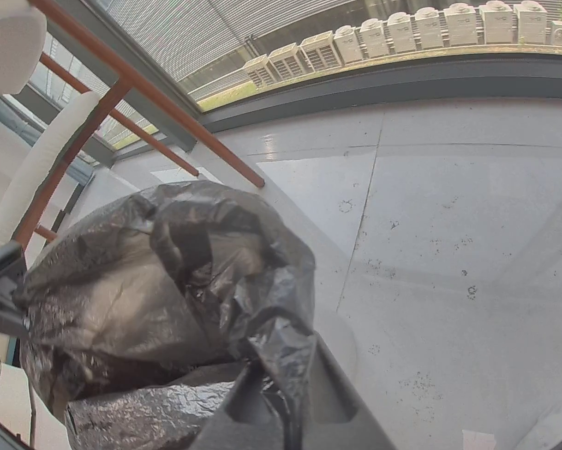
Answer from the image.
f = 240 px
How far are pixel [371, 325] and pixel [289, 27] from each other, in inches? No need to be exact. 27 in
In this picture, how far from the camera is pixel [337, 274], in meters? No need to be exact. 0.40 m
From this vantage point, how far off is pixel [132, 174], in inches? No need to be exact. 50 in
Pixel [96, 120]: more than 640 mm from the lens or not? no
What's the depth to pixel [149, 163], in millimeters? 1171 mm
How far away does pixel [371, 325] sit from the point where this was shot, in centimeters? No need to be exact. 34 cm
